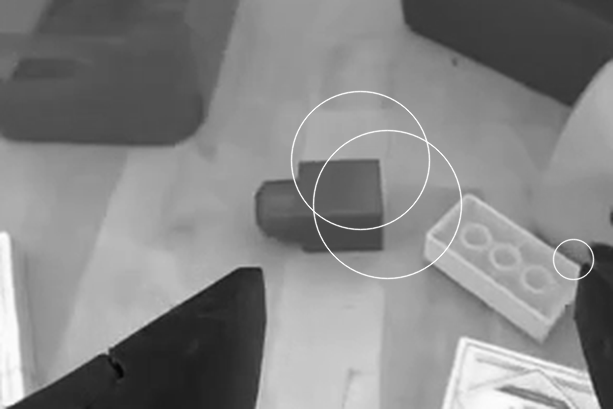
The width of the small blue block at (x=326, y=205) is 5.9cm.
